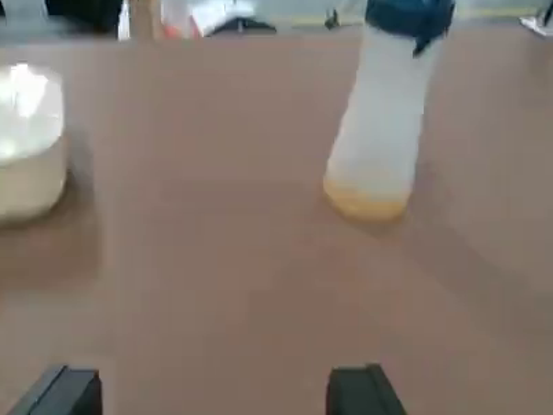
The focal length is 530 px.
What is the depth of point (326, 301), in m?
0.34
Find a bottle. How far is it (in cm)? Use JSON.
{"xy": [372, 166], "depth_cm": 37.2}
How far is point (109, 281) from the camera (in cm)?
33.8
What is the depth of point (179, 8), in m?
2.19
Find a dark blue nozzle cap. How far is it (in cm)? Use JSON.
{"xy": [414, 8], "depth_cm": 30.2}
